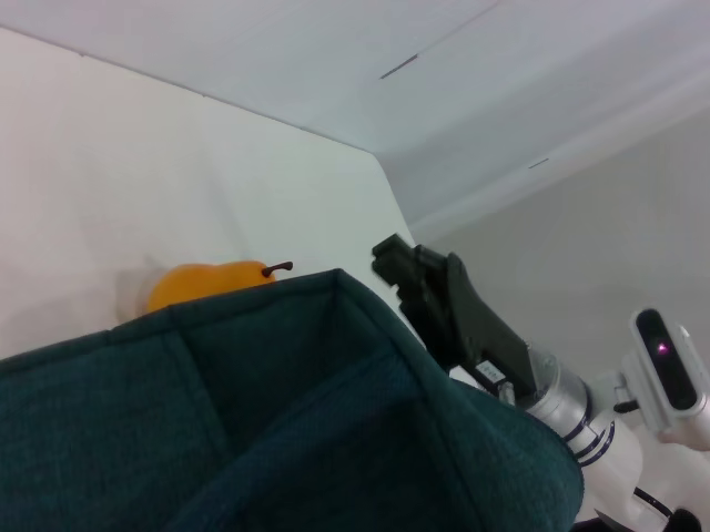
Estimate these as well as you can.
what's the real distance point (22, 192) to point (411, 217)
101.4 cm

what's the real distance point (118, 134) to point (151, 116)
4.7 cm

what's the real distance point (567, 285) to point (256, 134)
111.2 cm

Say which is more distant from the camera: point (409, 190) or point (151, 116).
point (409, 190)

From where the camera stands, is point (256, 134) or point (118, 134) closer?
point (118, 134)

